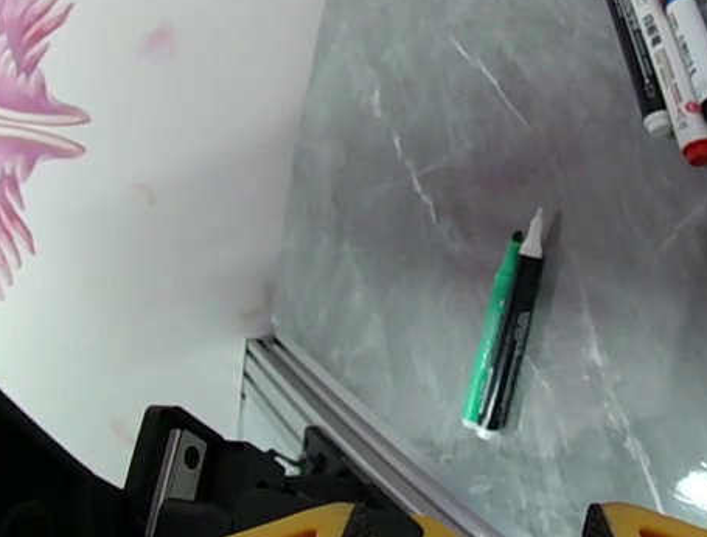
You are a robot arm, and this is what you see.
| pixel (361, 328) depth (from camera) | 54.5 centimeters. |
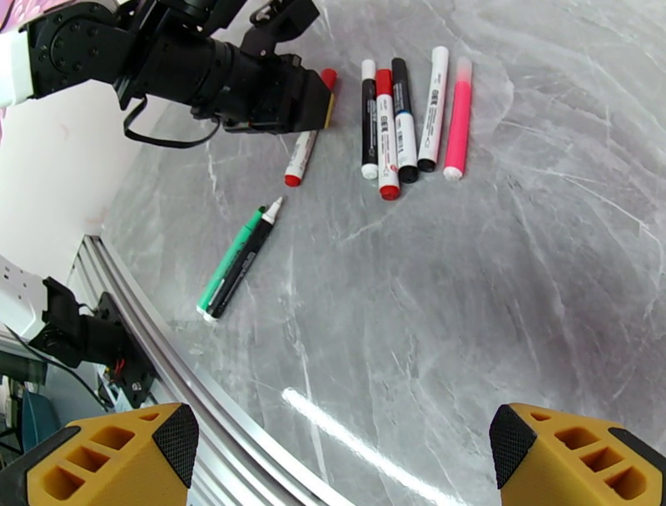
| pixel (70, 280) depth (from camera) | 54.6 centimeters. |
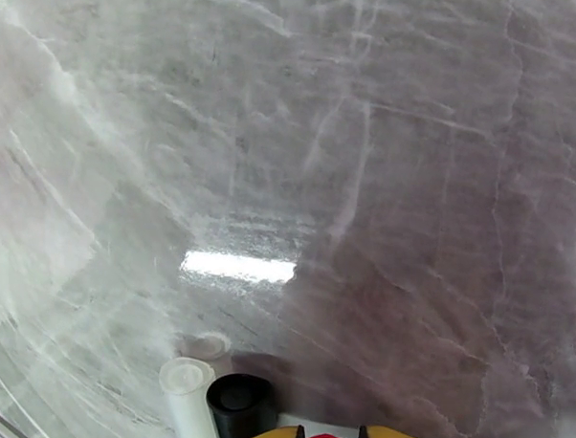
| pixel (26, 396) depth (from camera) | 16.8 centimeters. |
